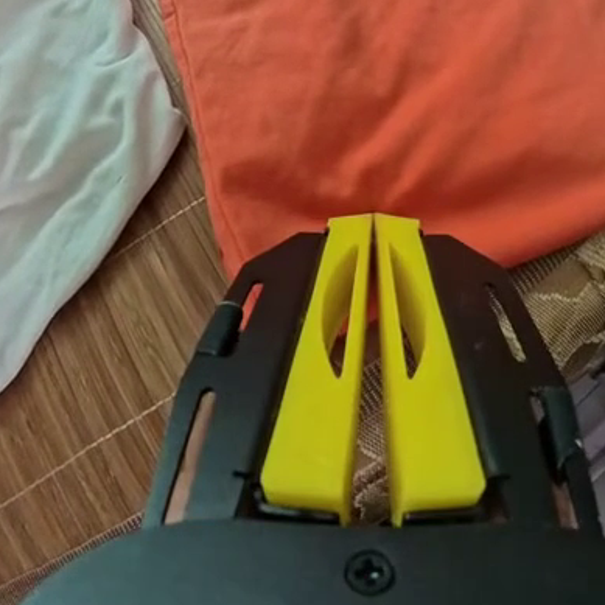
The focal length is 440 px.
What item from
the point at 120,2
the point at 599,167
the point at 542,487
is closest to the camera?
the point at 542,487

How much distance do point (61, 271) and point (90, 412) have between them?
2.47 inches

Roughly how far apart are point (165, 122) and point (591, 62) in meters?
0.22

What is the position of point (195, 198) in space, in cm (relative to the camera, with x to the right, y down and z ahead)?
(-4.9, -4.6, 19.4)

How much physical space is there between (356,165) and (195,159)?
78 millimetres

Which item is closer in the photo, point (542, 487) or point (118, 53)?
point (542, 487)

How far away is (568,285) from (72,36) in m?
0.28

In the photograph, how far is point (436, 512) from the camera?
6.4cm

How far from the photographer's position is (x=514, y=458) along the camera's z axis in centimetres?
6.5

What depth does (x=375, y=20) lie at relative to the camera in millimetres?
184

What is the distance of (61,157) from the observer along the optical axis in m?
0.18

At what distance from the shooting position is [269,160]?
0.17 m

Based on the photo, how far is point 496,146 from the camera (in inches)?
6.67

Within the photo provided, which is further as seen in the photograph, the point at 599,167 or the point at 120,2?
the point at 120,2

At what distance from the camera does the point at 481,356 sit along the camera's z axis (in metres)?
0.08

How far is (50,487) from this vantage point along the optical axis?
0.589ft

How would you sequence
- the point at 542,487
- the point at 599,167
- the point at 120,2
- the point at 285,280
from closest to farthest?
1. the point at 542,487
2. the point at 285,280
3. the point at 599,167
4. the point at 120,2

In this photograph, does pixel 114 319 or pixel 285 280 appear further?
pixel 114 319

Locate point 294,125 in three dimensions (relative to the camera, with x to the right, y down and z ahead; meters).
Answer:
(-0.005, -0.074, 0.176)

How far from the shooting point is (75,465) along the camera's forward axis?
0.583ft

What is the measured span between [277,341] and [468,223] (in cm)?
11.7

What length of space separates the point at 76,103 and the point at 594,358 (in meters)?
0.30

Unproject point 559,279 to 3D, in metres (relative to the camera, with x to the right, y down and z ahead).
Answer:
(0.112, -0.008, 0.171)
